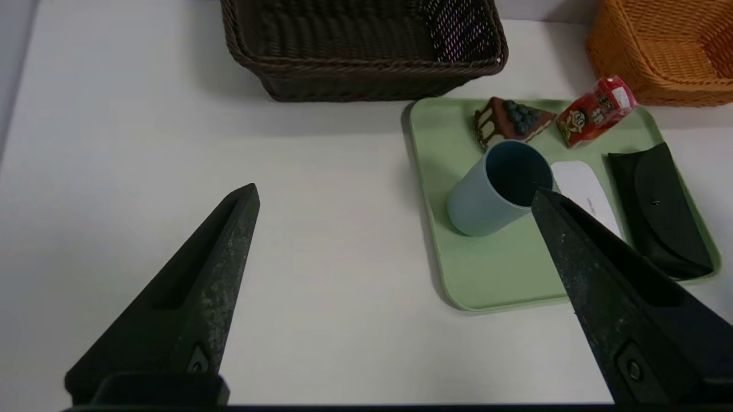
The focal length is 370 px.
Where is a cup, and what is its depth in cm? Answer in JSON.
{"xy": [489, 198], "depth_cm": 33.5}
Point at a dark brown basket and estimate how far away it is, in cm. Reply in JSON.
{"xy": [416, 46], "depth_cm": 50.7}
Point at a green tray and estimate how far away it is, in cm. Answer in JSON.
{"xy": [500, 276], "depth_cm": 41.0}
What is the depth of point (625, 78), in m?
0.507
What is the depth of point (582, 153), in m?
0.500
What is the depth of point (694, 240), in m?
0.429
